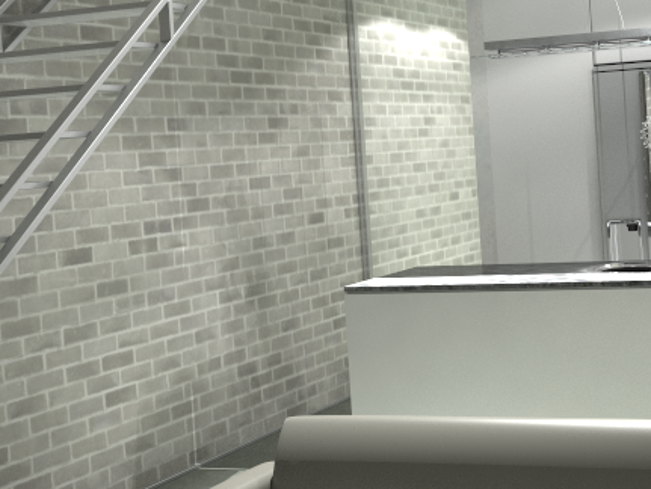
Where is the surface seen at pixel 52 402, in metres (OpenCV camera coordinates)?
(-1.21, 0.70, 6.20)

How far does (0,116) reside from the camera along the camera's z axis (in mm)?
5923

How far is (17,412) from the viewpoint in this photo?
5.99 metres

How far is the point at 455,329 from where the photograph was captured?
6123 mm

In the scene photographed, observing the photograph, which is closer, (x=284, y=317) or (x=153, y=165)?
(x=153, y=165)

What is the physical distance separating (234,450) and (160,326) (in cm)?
98

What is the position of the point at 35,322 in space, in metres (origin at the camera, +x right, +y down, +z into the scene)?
(-1.27, 0.34, 6.10)

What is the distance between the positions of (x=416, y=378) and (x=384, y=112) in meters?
3.11

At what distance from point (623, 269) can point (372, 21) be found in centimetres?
313

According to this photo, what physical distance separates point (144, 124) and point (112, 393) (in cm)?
135

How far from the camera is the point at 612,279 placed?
5.80 meters

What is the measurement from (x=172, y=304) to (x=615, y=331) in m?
2.42

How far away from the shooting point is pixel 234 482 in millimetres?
4532

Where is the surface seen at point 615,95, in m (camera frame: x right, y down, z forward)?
(1.66, -0.85, 7.55)

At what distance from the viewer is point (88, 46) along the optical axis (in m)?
5.30

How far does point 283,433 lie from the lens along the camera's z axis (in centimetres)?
467

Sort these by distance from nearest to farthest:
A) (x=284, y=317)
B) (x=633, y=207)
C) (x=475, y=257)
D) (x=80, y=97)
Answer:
(x=80, y=97) → (x=633, y=207) → (x=284, y=317) → (x=475, y=257)

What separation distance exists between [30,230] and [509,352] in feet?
7.66

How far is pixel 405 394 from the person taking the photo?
626 cm

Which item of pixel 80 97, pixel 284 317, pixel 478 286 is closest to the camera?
pixel 80 97

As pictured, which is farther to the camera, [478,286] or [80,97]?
[478,286]

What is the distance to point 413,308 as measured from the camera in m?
6.21

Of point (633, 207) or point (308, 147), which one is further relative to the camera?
point (308, 147)
